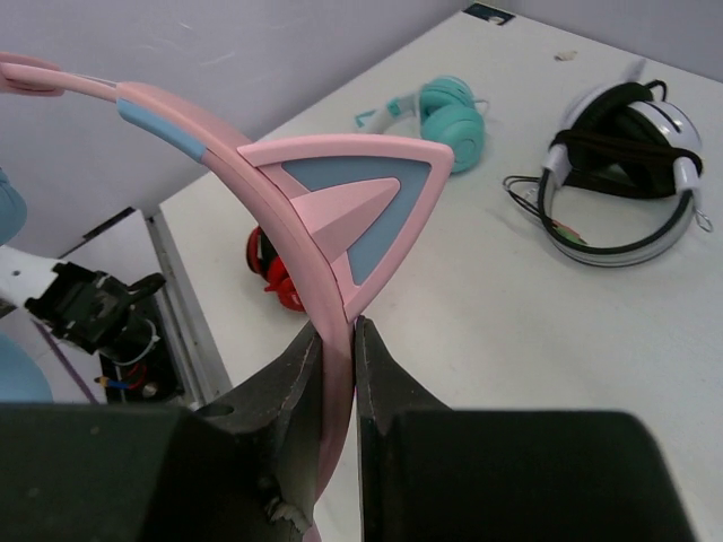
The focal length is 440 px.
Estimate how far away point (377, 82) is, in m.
0.79
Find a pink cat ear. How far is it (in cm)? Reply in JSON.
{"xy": [363, 192], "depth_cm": 11.0}
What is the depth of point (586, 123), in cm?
46.6
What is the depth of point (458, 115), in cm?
54.5
